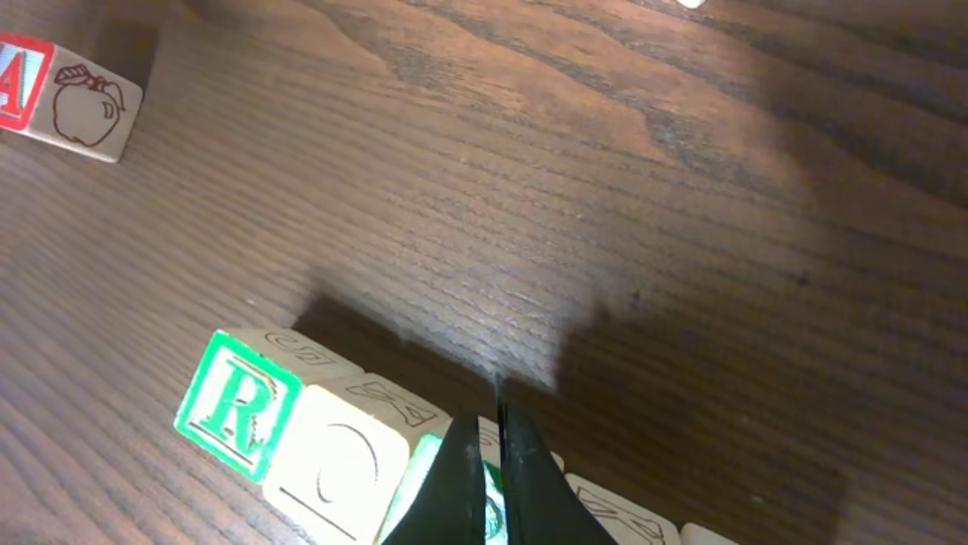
Figure out the three-component gripper-frame offset to the apple drawing at column 88, row 99. Move 13 cm left, 6 cm up and 10 cm forward.
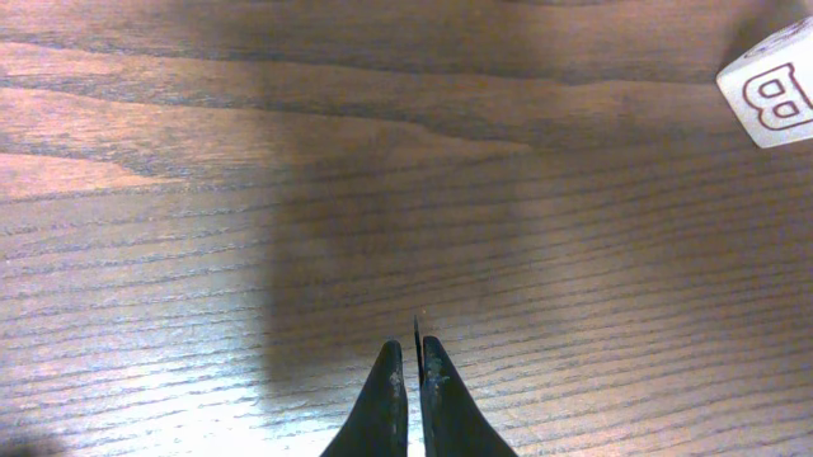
Figure out the three-component gripper-frame offset to the cube at column 766, row 80. Move 11 cm right, 6 cm up and 6 cm forward.
